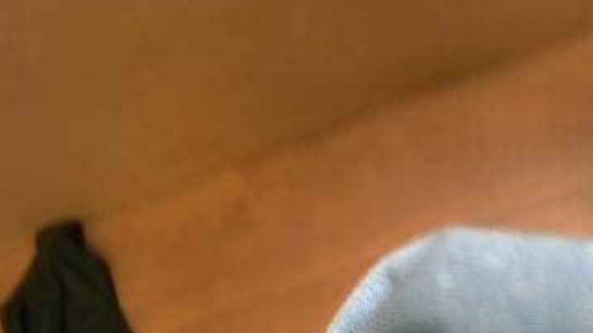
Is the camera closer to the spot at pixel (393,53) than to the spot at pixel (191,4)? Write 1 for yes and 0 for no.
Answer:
0
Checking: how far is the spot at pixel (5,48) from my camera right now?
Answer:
Maybe 15.9 inches.
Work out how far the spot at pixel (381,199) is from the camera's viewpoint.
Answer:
I'd say 21.9 inches.
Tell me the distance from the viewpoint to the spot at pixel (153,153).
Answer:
Estimated at 22.7 inches.
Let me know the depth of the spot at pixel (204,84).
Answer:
19.3 inches or so.
